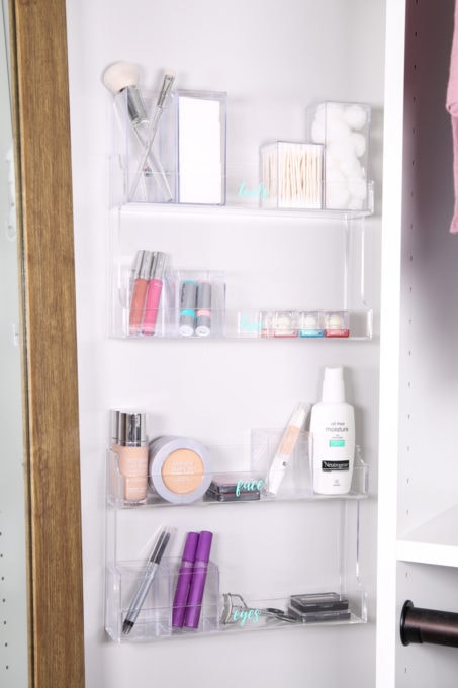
Say the depth of the purple mascara tube at x=184, y=580. Use m. 1.67
Depth to the clear brush holder at x=170, y=150, please. Use m. 1.64
Camera distance of the white lotion bottle at x=332, y=437 (m)? 1.71
Taking depth into account, what's the distance between the purple mascara tube at x=184, y=580 and the clear brush holder at x=170, y=150 (m)? 0.54
How far does the spot at pixel x=5, y=363 lie from the point of view of this shot (m)? 1.53
So how far away from us is the spot at pixel x=10, y=207 in this picture (m)? 1.53
